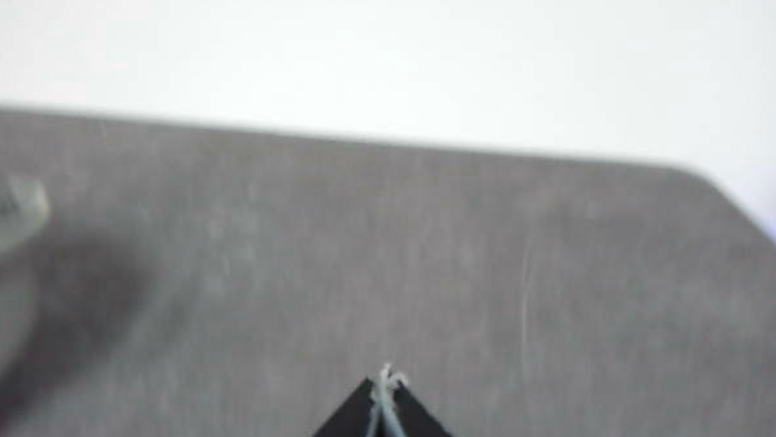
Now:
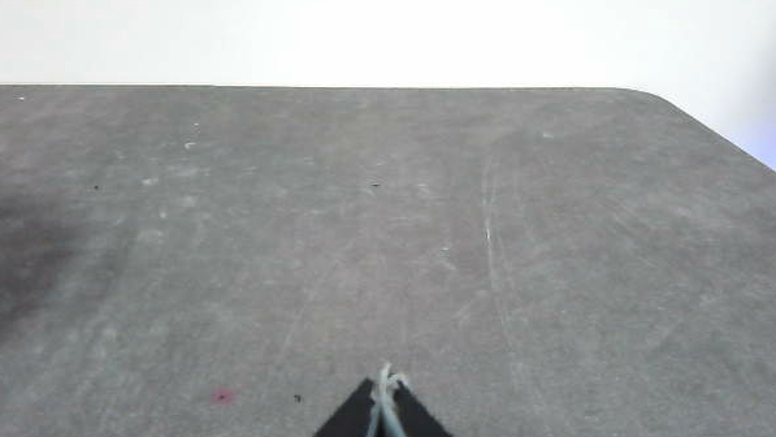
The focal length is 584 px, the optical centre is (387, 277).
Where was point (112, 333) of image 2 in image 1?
[173, 386]
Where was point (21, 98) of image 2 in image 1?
[103, 131]
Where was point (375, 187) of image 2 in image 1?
[420, 254]
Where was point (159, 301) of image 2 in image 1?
[216, 353]
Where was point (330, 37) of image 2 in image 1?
[392, 98]
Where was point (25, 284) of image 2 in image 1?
[100, 324]
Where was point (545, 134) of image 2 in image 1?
[588, 211]
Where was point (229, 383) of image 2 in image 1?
out of view
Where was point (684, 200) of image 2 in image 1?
[718, 296]
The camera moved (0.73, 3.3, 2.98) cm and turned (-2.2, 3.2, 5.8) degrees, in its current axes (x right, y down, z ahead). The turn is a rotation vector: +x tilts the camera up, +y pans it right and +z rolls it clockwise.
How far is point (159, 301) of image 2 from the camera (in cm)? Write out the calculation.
Same point in image 1: (216, 353)
Lens distortion: small
Without the rotation = (216, 353) rotated by (2.2, -3.2, -5.8) degrees = (189, 350)
Shift in y = 350 - 301 = 49 px
Pixels from centre = 350 - 277 = 73 px
Depth = (focal length * move down - pixels from centre * move ahead) / shift = (584 * 3.3 - 73 * 2.98) / 49 = (1927.2 - 217.54) / 49 = 1709.66 / 49 = 34.9 cm
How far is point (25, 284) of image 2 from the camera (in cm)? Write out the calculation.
Same point in image 1: (100, 324)
Lens distortion: small
Without the rotation = (100, 324) rotated by (2.2, -3.2, -5.8) degrees = (65, 334)
Shift in y = 334 - 284 = 50 px
Pixels from centre = 334 - 277 = 57 px
Depth = (focal length * move down - pixels from centre * move ahead) / shift = (584 * 3.3 - 57 * 2.98) / 50 = (1927.2 - 169.86) / 50 = 1757.34 / 50 = 35.1 cm
